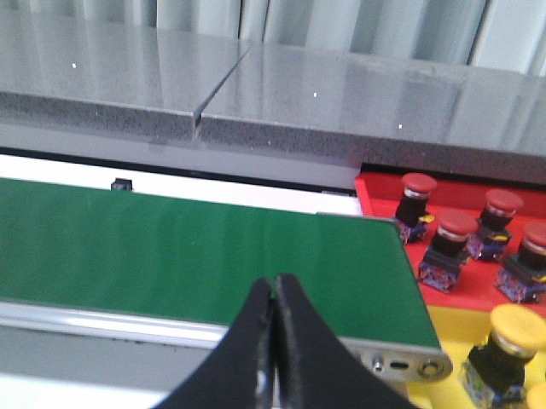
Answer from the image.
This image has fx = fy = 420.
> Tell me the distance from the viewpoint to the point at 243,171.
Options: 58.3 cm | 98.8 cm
58.3 cm
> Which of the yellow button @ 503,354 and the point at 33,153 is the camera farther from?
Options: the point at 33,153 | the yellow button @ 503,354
the point at 33,153
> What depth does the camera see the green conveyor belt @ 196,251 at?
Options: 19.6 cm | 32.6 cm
32.6 cm
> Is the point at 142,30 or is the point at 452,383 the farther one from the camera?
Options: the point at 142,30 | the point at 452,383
the point at 142,30
